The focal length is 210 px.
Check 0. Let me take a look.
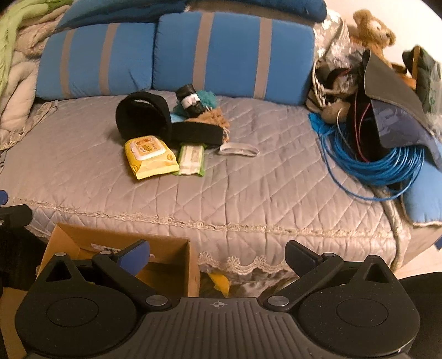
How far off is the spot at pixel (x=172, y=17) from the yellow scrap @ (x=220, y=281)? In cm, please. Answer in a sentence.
Going straight from the yellow scrap @ (x=220, y=281) to the spot at pixel (x=172, y=17) covers 82.3 centimetres.

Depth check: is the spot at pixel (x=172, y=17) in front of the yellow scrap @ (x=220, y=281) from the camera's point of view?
No.

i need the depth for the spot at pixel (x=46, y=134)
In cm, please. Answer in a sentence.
The spot at pixel (x=46, y=134) has a depth from the camera of 49.1 centimetres.

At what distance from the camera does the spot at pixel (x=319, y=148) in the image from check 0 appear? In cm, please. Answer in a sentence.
The range from the camera to the spot at pixel (x=319, y=148) in the image from check 0 is 50.3 centimetres.

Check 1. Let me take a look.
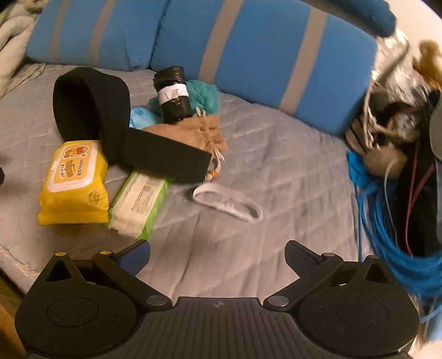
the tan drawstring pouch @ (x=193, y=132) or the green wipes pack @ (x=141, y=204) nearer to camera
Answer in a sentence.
The nearer to the camera, of the tan drawstring pouch @ (x=193, y=132) and the green wipes pack @ (x=141, y=204), is the green wipes pack.

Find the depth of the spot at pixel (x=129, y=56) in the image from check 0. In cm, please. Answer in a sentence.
The camera depth at the spot at pixel (x=129, y=56) in the image from check 0 is 58.4 centimetres.

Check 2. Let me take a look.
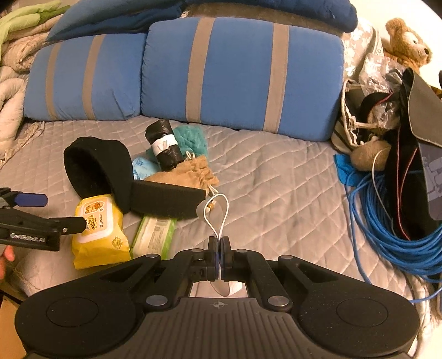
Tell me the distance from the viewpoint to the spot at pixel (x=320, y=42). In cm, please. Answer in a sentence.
The camera sees the spot at pixel (x=320, y=42) at a depth of 38.2 centimetres.

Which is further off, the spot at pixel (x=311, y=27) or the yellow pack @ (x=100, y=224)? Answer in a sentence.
In this photo, of the spot at pixel (x=311, y=27) and the yellow pack @ (x=100, y=224), the more distant one is the spot at pixel (x=311, y=27).

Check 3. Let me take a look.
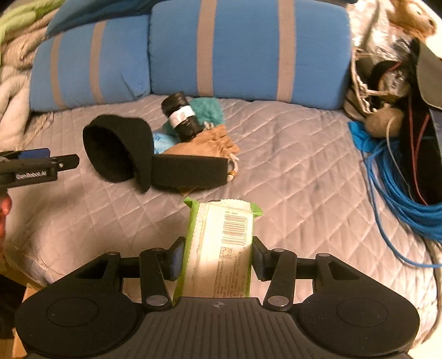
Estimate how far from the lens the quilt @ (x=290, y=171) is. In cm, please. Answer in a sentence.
The quilt @ (x=290, y=171) sits 33.8 centimetres from the camera.

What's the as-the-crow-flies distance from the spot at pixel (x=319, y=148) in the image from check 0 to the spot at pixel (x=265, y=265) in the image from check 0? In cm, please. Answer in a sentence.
The straight-line distance between the spot at pixel (x=319, y=148) in the image from check 0 and the spot at pixel (x=265, y=265) in the image from check 0 is 34.4 centimetres.

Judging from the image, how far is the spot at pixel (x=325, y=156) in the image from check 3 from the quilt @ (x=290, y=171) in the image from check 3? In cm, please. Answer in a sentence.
The distance from the spot at pixel (x=325, y=156) in the image from check 3 to the quilt @ (x=290, y=171) in the image from check 3 is 9.4 centimetres.

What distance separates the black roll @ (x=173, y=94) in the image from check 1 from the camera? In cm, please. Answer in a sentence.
As far as I can tell, the black roll @ (x=173, y=94) in the image from check 1 is 25.4 centimetres from the camera.

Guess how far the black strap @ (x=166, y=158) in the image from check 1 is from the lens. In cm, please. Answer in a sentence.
Relative to the camera, the black strap @ (x=166, y=158) in the image from check 1 sits at a depth of 22.5 centimetres.

